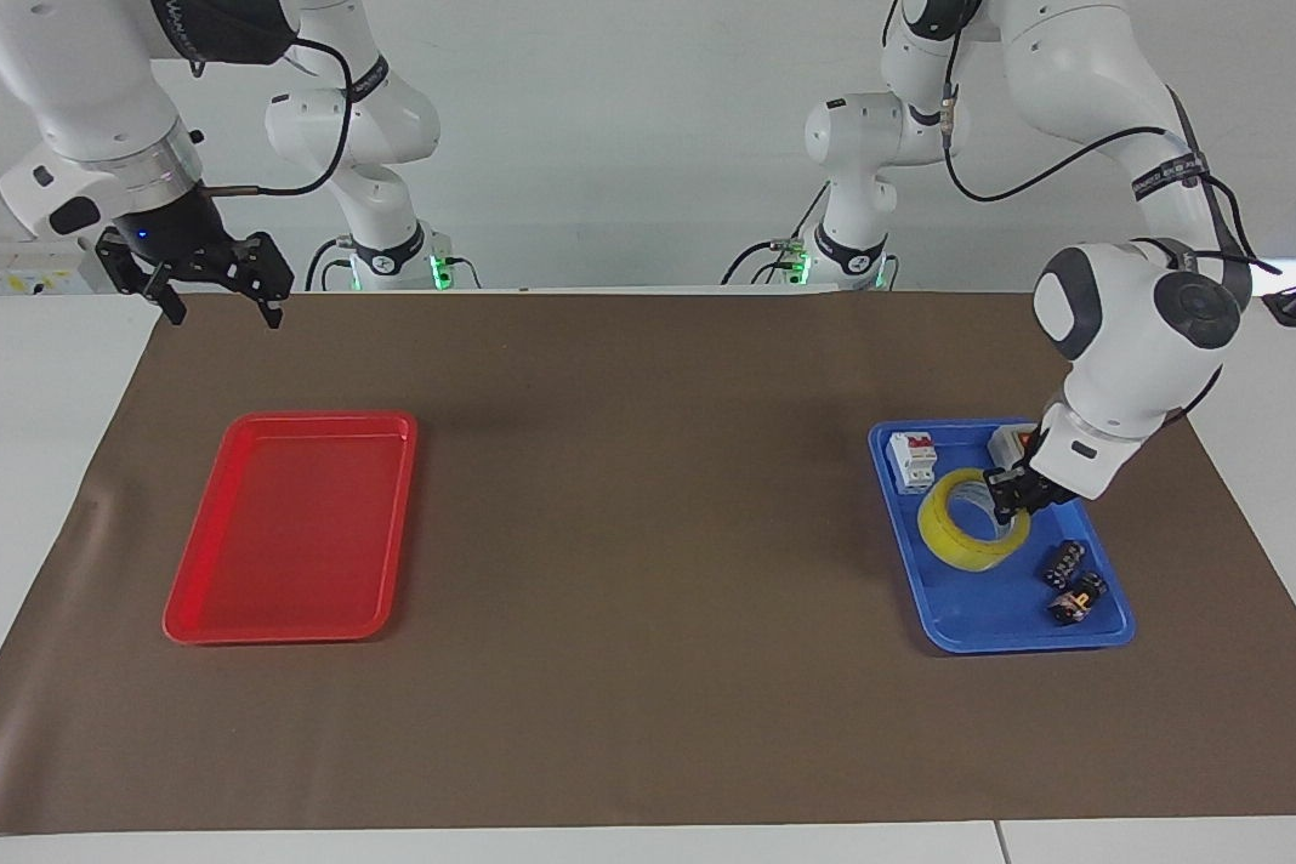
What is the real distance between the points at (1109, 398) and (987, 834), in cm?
47.2
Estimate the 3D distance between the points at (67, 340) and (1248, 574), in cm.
172.1
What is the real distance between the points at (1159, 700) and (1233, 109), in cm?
158.5
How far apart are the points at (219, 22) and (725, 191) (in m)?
1.464
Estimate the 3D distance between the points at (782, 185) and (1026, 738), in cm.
139.2
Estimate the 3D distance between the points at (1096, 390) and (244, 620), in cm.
94.7
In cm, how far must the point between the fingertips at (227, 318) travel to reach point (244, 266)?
7.5
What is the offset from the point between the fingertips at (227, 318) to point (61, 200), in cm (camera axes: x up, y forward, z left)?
4.9, -20.3, 0.7
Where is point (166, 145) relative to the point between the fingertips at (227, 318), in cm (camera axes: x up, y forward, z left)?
9.6, -18.2, -5.3
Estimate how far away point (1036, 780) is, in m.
0.814
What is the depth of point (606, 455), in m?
1.054
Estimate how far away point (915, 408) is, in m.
1.105
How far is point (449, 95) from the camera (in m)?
1.606
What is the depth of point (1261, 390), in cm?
116.0
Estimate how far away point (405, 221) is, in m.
1.257
